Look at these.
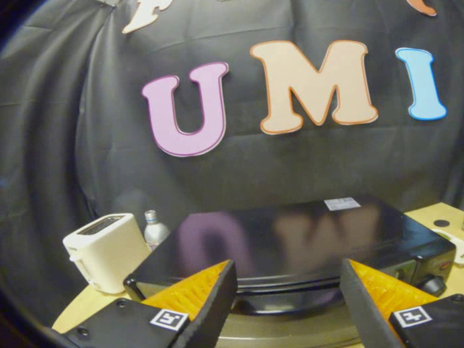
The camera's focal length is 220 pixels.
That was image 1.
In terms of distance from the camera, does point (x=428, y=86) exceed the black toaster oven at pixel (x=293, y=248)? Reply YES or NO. YES
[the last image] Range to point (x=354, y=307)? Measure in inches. 3.3 inches
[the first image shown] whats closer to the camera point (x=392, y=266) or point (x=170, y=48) point (x=392, y=266)
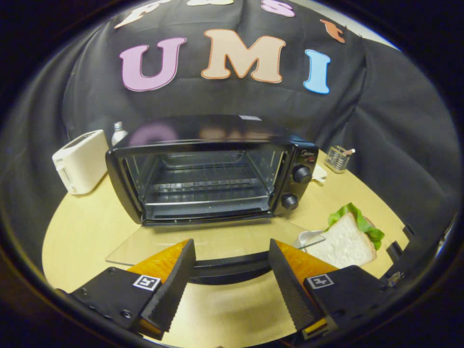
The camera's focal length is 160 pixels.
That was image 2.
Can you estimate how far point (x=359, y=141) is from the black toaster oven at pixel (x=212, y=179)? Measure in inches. 39.0 inches
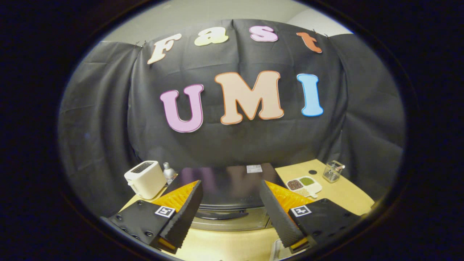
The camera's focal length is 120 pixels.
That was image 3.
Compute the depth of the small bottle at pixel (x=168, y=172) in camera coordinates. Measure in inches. 17.2 inches
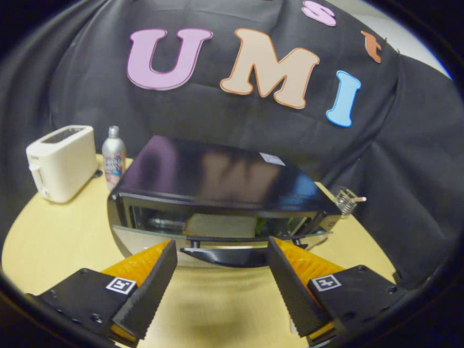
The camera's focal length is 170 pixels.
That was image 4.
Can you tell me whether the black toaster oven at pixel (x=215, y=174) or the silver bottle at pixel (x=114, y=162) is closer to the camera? the black toaster oven
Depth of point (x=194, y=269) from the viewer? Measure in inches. 11.0 inches
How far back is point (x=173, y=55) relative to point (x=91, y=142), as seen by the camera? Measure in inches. 2.5 inches
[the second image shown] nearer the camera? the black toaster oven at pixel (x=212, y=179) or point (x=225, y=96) the black toaster oven at pixel (x=212, y=179)
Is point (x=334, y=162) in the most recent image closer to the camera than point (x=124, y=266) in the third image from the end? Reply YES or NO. NO
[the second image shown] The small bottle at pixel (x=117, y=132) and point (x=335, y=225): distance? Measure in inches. 22.4 inches
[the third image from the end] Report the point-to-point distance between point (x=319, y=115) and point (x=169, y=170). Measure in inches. 31.0 inches
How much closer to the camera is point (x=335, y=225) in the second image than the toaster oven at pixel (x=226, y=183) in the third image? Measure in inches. 3.7 inches
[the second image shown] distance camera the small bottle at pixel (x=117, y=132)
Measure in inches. 14.1 inches
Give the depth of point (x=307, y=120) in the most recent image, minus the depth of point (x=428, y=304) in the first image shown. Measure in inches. 23.8 inches
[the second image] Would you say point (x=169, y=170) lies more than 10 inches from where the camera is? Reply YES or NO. YES
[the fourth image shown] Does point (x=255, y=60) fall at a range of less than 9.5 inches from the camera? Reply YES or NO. NO
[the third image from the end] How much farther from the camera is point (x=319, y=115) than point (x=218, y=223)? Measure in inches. 15.4 inches
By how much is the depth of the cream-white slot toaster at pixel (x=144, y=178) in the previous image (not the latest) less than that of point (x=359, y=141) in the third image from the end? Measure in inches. 15.2 inches
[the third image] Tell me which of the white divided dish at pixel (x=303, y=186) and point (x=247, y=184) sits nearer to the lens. point (x=247, y=184)
